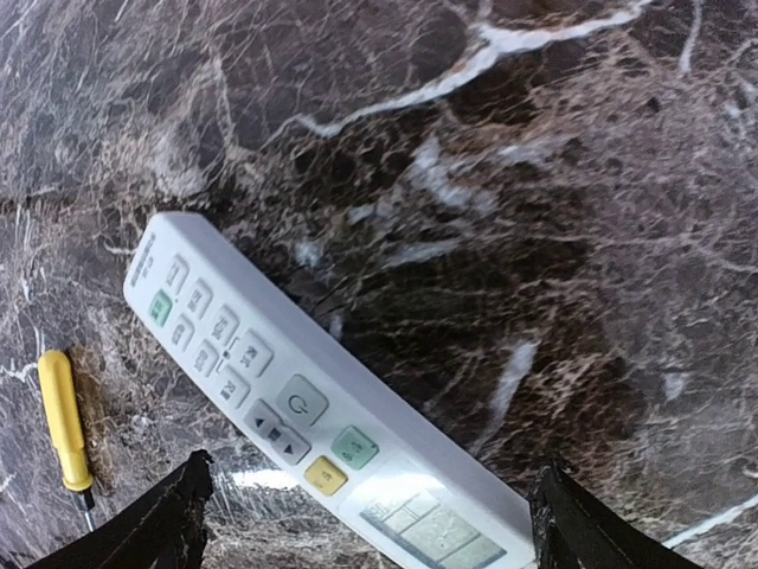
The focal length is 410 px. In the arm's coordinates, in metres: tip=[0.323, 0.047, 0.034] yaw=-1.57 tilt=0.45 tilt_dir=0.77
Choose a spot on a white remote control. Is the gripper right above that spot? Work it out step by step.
White remote control: at (301, 397)
Where the gripper would land: (369, 491)
Offset right in the picture ≈ -0.017 m
Offset up in the picture ≈ 0.024 m
Picture right, in the arm's axes = (cos(yaw), sin(yaw)) = (cos(-1.57), sin(-1.57)) = (0.001, -1.000)
Picture up, in the arm's axes = (-sin(yaw), cos(yaw)) = (1.000, 0.001)
Move = offset right × picture right + offset up × picture up = -0.017 × (0.001, -1.000) + 0.024 × (1.000, 0.001) = (0.024, 0.017) m
New position = tip + move = (0.323, 0.047) + (0.024, 0.017) = (0.347, 0.064) m
Length of the move = √(0.024² + 0.017²) = 0.029 m
Lined up (within 0.02 m)? 0.029 ≥ 0.02, so no
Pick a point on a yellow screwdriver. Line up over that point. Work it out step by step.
Yellow screwdriver: at (59, 397)
Where the gripper would land: (369, 491)
Offset right in the picture ≈ -0.172 m
Offset up in the picture ≈ -0.014 m (measured in the arm's xy plane; from this camera angle, the point appears above the landing spot)
Picture right, in the arm's axes = (cos(yaw), sin(yaw)) = (cos(-1.57), sin(-1.57)) = (0.001, -1.000)
Picture up, in the arm's axes = (-sin(yaw), cos(yaw)) = (1.000, 0.001)
Move = offset right × picture right + offset up × picture up = -0.172 × (0.001, -1.000) + (-0.014) × (1.000, 0.001) = (-0.014, 0.172) m
New position = tip + move = (0.323, 0.047) + (-0.014, 0.172) = (0.309, 0.219) m
Length of the move = √((-0.014)² + 0.172²) = 0.173 m
Already lined up (within 0.02 m)? 0.173 ≥ 0.02, so no
